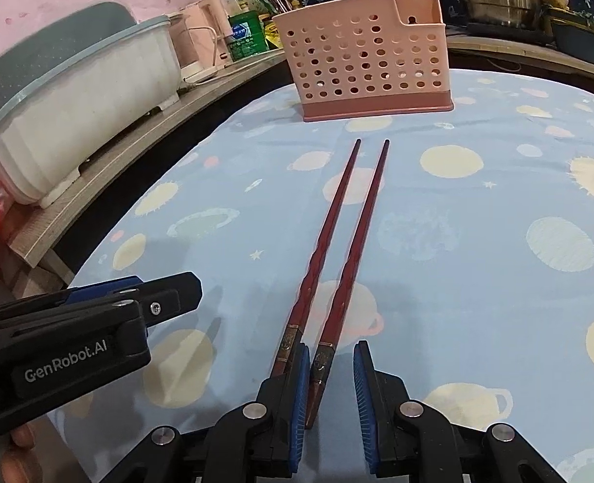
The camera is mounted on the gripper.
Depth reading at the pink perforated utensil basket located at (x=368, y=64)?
289 mm
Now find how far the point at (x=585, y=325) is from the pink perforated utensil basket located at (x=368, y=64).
315 mm
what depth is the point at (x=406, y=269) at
151 mm
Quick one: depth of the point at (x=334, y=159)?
261 mm
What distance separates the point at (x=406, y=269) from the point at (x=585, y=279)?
106 mm
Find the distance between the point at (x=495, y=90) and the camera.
320 mm
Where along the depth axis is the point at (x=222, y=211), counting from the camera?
256 mm
